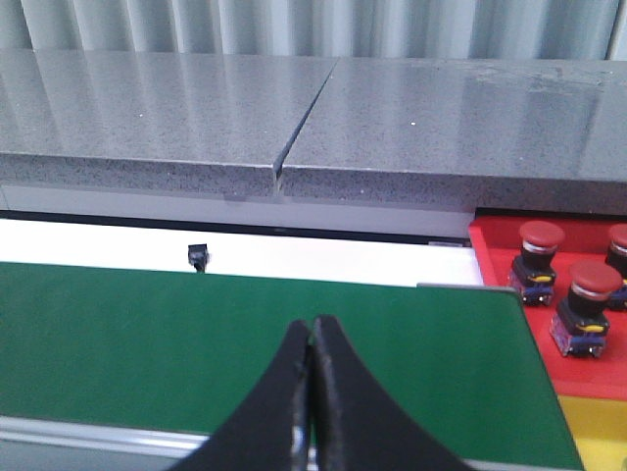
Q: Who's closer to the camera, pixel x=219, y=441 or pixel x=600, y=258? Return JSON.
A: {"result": "pixel x=219, y=441"}
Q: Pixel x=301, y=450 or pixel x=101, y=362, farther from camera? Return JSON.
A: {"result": "pixel x=101, y=362"}
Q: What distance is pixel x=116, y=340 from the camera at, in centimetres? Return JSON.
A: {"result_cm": 33.4}
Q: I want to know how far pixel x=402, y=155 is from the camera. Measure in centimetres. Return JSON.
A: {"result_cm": 54.8}
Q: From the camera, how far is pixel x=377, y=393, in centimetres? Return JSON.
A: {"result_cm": 8.0}
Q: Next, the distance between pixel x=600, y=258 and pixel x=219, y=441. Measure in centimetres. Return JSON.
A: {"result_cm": 55.8}
